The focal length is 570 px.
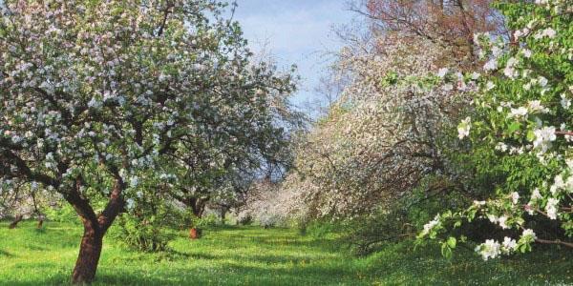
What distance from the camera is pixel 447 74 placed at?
21.4 ft

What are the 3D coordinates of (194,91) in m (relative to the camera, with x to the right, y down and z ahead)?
(-2.25, -1.25, 14.01)

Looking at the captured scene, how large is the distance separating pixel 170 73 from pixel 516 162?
8280 mm

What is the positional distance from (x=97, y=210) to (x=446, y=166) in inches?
483

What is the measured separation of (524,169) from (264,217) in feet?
173

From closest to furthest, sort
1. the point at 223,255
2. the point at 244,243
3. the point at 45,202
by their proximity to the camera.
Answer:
the point at 45,202 < the point at 223,255 < the point at 244,243

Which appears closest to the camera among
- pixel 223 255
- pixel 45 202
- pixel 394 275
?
pixel 394 275

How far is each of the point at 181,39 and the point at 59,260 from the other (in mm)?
14009

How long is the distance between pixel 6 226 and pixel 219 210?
28178 mm

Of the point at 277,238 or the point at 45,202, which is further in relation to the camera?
the point at 277,238

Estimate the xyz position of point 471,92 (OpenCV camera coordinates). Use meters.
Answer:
(2.78, -0.75, 8.62)

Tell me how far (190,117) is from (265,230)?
54814 mm

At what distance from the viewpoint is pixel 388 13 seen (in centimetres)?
2602

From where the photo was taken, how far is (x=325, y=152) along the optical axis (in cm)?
2288

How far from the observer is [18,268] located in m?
20.8

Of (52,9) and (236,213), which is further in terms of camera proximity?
(236,213)

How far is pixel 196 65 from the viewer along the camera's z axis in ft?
45.7

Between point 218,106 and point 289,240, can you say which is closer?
point 218,106

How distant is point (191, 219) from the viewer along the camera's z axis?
26.8 metres

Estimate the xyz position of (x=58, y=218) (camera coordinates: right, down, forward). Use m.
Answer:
(-9.91, 3.30, 24.91)

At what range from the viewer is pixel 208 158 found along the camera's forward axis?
51.6ft

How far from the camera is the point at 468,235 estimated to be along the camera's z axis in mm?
21656

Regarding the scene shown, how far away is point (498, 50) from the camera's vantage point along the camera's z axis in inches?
273
